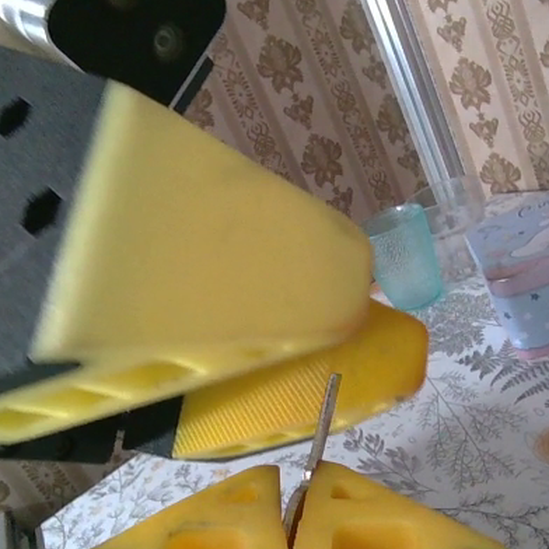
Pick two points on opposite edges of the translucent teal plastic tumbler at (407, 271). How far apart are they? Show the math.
Real size ≈ 11.3 cm
Edge pixels: (391, 207), (416, 308)
Size in pixels = √((416 − 391)² + (308 − 207)²) = 104 px
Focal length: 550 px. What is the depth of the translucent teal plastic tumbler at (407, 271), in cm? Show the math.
Depth = focal length × real size ÷ size in pixels = 550 × 11.3 ÷ 104 = 59.8 cm
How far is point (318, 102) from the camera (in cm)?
73.3
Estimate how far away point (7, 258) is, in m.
0.061
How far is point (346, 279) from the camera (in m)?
0.073
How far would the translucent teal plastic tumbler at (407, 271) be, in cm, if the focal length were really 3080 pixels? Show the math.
Depth = focal length × real size ÷ size in pixels = 3080 × 11.3 ÷ 104 = 334.7 cm
